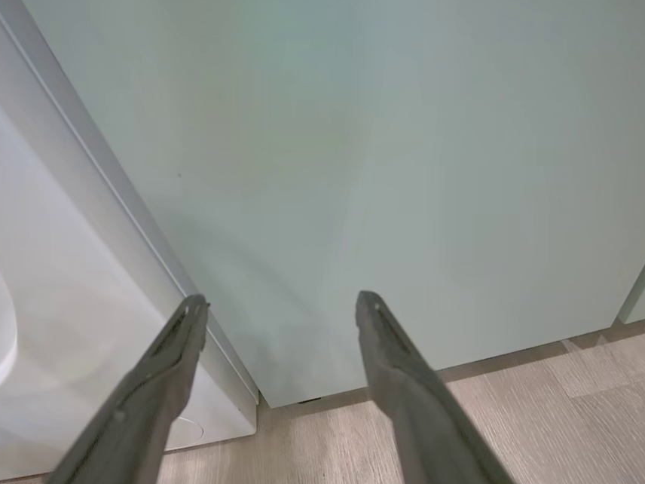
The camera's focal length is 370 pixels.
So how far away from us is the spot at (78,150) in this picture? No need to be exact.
That's 21 centimetres.
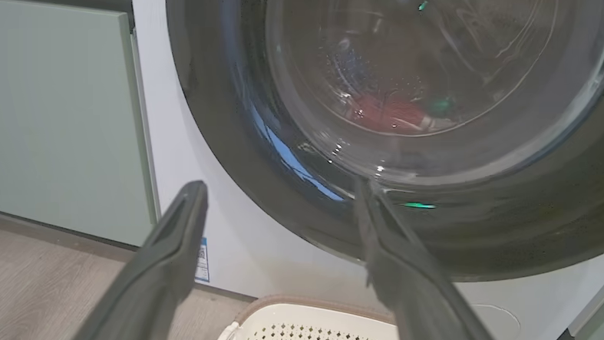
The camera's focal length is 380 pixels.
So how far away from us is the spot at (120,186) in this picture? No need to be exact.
That's 57 centimetres.
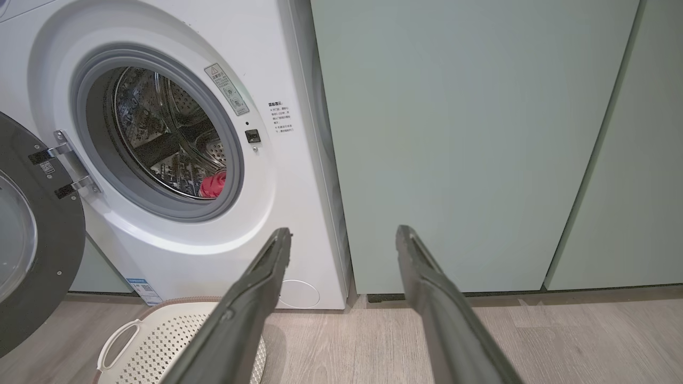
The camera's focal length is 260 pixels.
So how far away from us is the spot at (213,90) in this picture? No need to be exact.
That's 41 centimetres.
